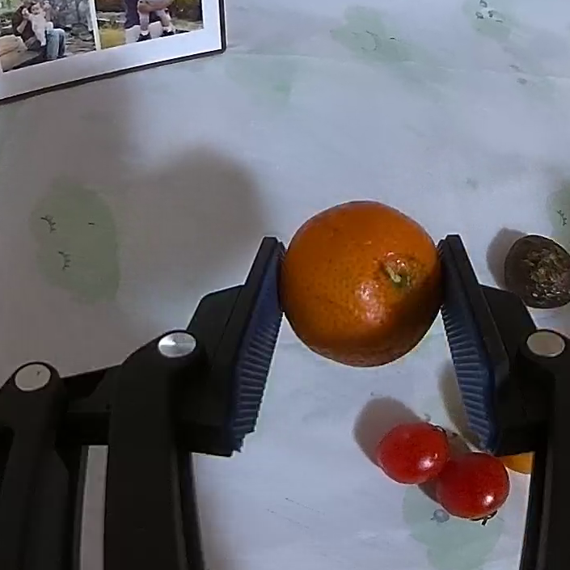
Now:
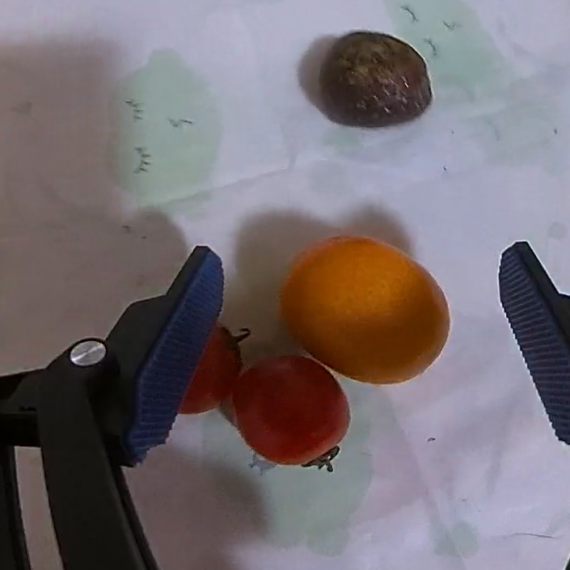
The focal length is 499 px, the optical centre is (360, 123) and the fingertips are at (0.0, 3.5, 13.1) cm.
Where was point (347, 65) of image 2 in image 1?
[531, 265]
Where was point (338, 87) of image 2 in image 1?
[519, 278]
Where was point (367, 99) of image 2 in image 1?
[540, 291]
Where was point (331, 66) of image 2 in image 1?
[518, 262]
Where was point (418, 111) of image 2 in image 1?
[566, 301]
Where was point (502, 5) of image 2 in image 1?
out of view
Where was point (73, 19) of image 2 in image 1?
[304, 157]
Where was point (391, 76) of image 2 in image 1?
[559, 278]
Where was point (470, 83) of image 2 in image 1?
out of view
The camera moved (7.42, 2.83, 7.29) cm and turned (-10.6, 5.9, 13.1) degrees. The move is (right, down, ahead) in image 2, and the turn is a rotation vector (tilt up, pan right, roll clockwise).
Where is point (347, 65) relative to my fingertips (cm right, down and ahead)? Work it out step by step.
In image 1: (531, 265)
Lens distortion: too large to triangulate
Estimated depth ~ 17.0 cm
Right of the camera = (x - centre x) * depth / focal length = (347 - 360) * 17.0 / 499 = -0.4 cm
Down from the camera = (y - centre y) * depth / focal length = (65 - 123) * 17.0 / 499 = -2.0 cm
From the fingertips = (right, down, depth) - fingertips = (-0.4, -2.0, 17.0) - (0.0, 3.5, 13.1) = (-0.4, -5.5, 3.9) cm
Between the fingers? no
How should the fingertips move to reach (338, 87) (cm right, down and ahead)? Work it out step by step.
In image 1: (519, 278)
Lens distortion: too large to triangulate
Estimated depth ~ 17.0 cm
Right of the camera = (x - centre x) * depth / focal length = (338 - 360) * 17.0 / 499 = -0.7 cm
Down from the camera = (y - centre y) * depth / focal length = (87 - 123) * 17.0 / 499 = -1.2 cm
From the fingertips = (right, down, depth) - fingertips = (-0.7, -1.2, 17.0) - (0.0, 3.5, 13.1) = (-0.7, -4.7, 3.9) cm
Between the fingers? no
